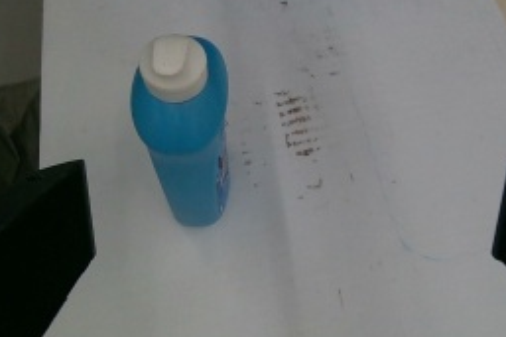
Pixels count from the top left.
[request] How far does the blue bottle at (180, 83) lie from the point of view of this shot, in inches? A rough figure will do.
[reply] Depth: 8 in.
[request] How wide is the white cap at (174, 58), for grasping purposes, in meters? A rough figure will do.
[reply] Roughly 0.03 m.
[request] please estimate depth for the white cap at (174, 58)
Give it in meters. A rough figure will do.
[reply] Maybe 0.20 m.
